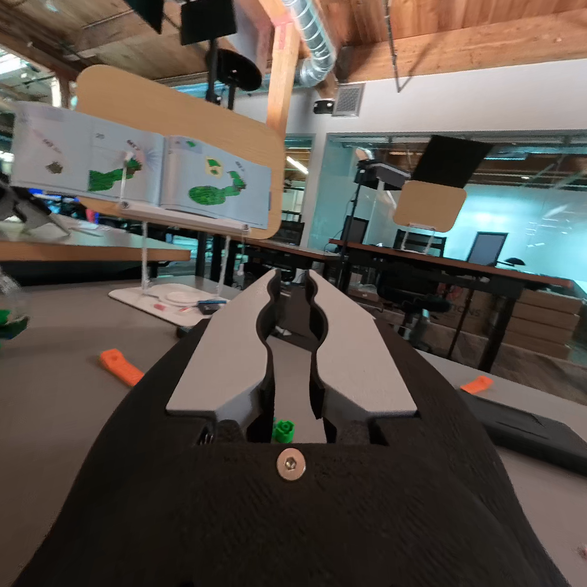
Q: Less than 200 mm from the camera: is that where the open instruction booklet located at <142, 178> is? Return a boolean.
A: False
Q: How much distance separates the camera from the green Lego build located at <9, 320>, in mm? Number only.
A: 239
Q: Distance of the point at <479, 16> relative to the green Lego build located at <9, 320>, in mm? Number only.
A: 4448
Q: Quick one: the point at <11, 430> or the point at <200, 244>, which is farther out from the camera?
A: point at <200, 244>
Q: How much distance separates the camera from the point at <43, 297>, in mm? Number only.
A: 391
